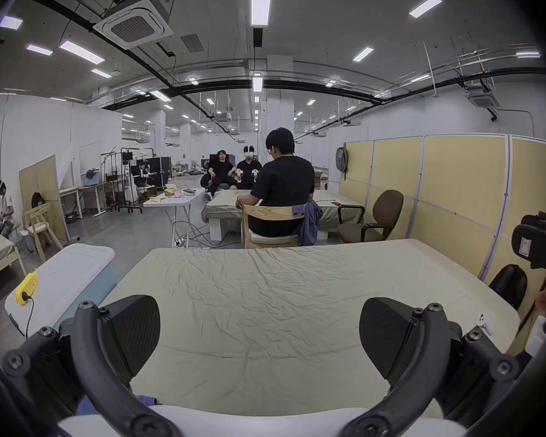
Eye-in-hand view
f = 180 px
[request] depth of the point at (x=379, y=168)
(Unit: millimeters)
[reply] approx. 2172 millimeters
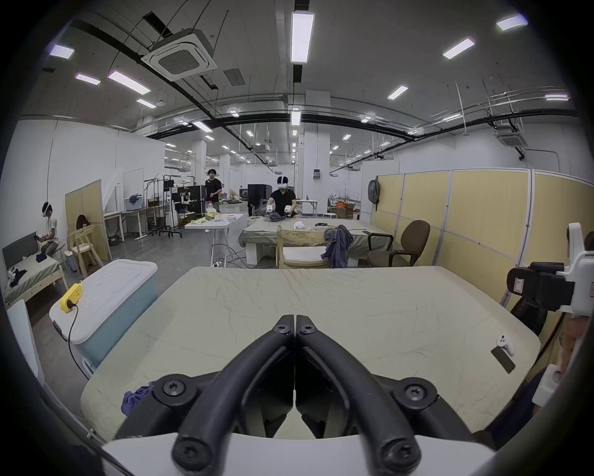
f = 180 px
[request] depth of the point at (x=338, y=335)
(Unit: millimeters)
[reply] approx. 591 millimeters
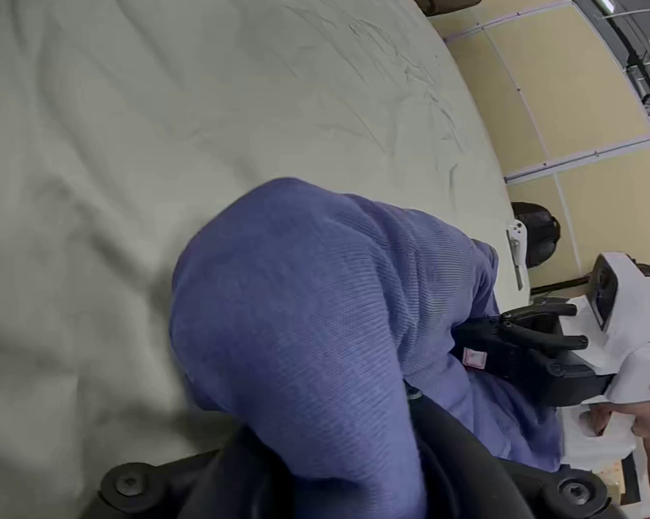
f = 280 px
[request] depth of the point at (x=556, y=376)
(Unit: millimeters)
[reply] approx. 117 millimeters
